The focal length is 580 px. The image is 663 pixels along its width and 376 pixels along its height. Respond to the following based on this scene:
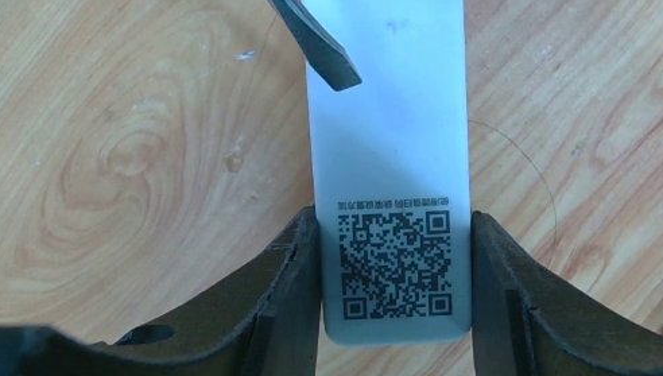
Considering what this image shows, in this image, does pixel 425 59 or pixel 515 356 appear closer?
pixel 515 356

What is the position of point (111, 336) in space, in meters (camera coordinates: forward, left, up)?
(0.166, 0.058, -0.039)

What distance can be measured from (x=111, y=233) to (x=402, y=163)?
8.1 cm

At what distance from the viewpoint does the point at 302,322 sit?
10.3 cm

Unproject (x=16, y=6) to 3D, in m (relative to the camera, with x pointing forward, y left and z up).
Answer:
(0.151, 0.077, 0.045)

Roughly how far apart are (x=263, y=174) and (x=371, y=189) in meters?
0.04

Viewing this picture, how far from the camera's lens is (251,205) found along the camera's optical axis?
156 millimetres

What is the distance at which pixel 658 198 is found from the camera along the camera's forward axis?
0.15 metres

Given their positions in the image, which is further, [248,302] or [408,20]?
[408,20]

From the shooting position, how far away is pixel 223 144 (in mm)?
153

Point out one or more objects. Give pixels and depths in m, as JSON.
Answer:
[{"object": "white remote", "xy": [388, 136], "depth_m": 0.127}]

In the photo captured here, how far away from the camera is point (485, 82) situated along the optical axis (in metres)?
0.14

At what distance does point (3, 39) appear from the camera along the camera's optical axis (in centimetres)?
15.3

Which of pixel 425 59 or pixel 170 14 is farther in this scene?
pixel 170 14

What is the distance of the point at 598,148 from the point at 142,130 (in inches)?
4.66

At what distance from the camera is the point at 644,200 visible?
0.15 metres

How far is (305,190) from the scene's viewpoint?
0.15m
